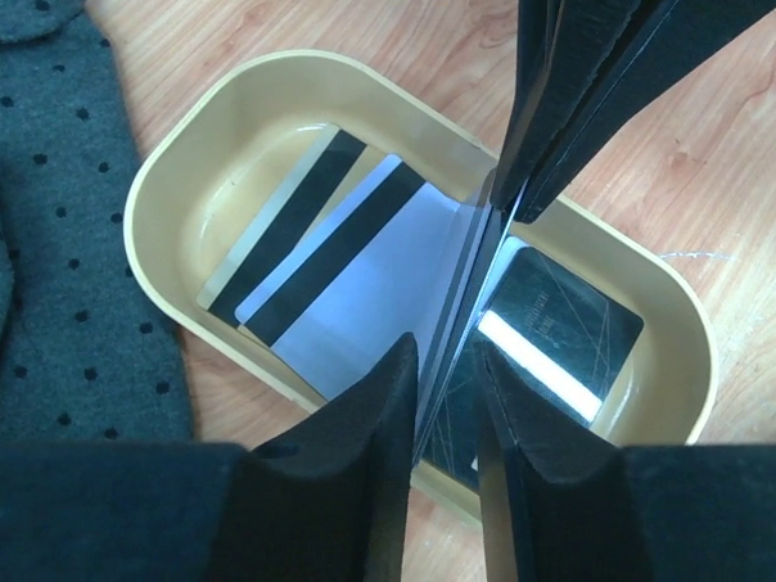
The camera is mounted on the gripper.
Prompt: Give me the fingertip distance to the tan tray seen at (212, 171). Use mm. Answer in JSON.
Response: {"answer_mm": 120}

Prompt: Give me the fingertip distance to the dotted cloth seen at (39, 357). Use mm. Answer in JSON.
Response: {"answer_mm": 141}

